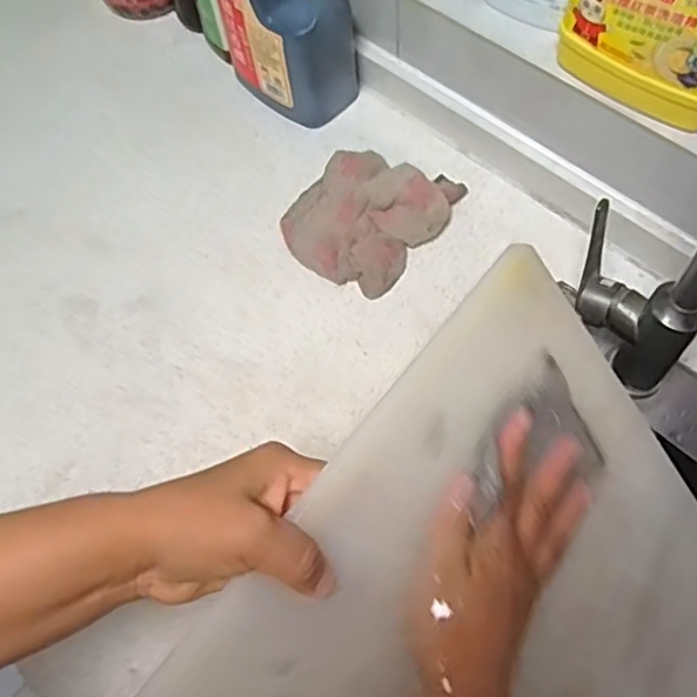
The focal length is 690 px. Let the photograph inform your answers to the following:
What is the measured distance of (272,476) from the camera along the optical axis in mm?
361

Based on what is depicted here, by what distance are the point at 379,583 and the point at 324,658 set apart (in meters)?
0.044

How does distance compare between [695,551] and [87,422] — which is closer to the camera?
[695,551]

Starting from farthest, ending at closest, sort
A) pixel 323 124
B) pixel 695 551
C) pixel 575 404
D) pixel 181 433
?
1. pixel 323 124
2. pixel 181 433
3. pixel 695 551
4. pixel 575 404

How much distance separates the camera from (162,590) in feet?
1.174

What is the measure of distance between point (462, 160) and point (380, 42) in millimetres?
150

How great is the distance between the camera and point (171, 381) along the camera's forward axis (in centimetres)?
60.6

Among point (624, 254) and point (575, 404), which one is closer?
point (575, 404)

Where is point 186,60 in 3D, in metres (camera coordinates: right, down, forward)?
(-0.189, -0.337, 0.773)

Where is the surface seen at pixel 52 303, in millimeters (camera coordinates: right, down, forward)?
(-267, -43, 634)

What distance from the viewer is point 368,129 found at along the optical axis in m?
0.717

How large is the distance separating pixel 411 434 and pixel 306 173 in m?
0.381

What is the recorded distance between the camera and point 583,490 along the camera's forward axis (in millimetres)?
441

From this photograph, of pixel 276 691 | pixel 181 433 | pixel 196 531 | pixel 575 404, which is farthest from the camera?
pixel 181 433

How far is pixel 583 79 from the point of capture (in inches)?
21.35

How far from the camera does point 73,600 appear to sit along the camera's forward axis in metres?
0.338

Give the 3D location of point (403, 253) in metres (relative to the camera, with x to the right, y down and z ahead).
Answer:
(0.052, -0.090, 0.628)

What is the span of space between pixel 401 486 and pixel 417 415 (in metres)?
0.038

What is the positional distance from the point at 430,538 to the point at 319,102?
46.0 cm

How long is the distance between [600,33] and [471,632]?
1.388 ft

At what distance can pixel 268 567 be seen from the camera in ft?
1.101

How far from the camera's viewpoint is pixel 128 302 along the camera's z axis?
0.632 metres
